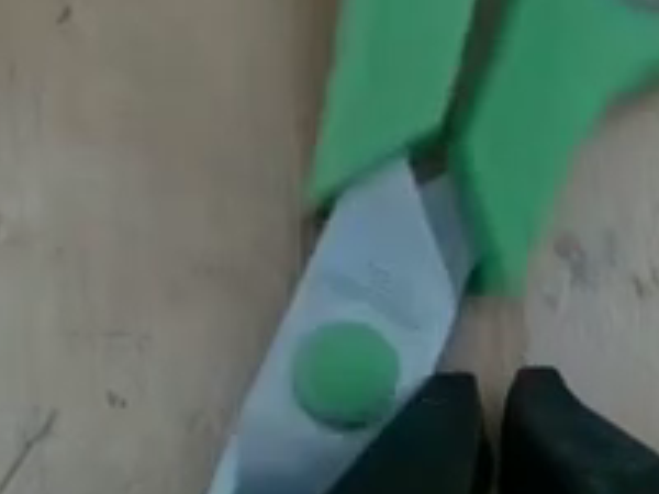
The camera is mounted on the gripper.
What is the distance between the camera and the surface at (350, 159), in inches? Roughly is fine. Close to 4 inches.
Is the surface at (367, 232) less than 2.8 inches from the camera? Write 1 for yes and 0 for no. 0
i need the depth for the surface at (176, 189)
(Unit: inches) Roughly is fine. 4 inches.
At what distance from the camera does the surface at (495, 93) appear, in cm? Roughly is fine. Roughly 11 centimetres.
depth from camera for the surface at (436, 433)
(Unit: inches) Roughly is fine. Looks like 4 inches.
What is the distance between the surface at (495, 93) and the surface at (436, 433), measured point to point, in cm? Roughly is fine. About 4 centimetres.
